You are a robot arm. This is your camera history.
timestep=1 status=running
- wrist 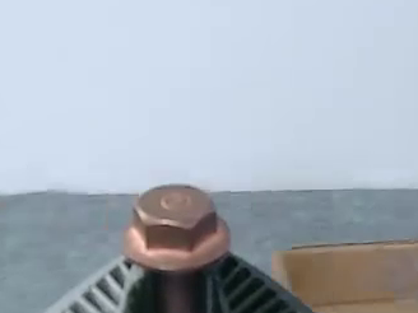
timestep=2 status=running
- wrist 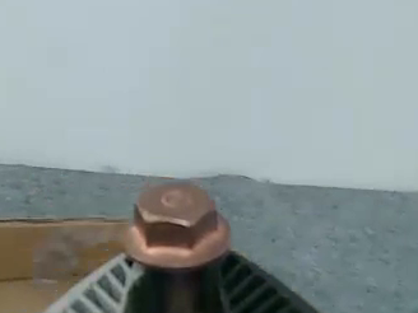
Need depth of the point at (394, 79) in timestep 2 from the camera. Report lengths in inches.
21.5 inches
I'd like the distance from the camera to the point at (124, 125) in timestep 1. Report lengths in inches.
17.6 inches
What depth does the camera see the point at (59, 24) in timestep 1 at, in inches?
16.1 inches
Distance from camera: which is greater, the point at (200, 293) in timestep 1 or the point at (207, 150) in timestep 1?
the point at (207, 150) in timestep 1
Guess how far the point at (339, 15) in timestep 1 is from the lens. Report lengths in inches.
15.8 inches
